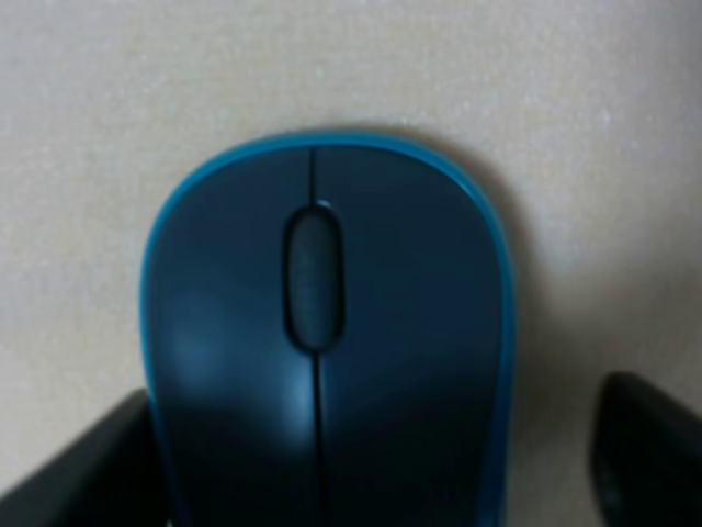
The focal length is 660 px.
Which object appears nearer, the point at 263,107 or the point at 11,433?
the point at 263,107

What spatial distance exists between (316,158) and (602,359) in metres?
0.064

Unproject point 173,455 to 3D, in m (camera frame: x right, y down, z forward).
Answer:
(-0.027, 0.028, 0.099)

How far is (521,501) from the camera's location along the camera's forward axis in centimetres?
13.1

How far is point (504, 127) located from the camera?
10.9 cm

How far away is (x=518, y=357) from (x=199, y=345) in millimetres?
58

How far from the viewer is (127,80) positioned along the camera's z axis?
11.0 cm

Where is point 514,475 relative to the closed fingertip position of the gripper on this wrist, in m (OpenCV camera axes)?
(0.027, 0.010, 0.006)

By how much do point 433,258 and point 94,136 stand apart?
61mm

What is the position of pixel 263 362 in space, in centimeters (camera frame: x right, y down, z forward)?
(-1.3, 1.4, 9.4)

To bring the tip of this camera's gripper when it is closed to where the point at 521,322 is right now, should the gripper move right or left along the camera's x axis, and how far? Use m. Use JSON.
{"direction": "right", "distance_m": 0.026}

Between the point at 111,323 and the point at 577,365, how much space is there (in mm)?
86

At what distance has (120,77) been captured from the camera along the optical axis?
0.360ft

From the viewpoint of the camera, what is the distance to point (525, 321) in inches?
4.70

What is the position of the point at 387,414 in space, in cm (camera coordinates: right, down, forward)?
(0.4, 2.1, 9.5)

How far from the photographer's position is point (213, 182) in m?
0.099

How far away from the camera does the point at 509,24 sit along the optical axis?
0.105 m

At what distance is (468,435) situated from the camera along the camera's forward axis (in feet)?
0.314

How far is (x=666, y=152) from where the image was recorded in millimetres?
110

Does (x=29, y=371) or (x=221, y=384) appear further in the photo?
(x=29, y=371)

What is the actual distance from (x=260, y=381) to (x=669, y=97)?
0.078m

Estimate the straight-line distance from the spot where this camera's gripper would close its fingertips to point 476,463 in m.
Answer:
0.031

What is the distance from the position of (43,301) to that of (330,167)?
0.063 m

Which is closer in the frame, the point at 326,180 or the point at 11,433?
the point at 326,180
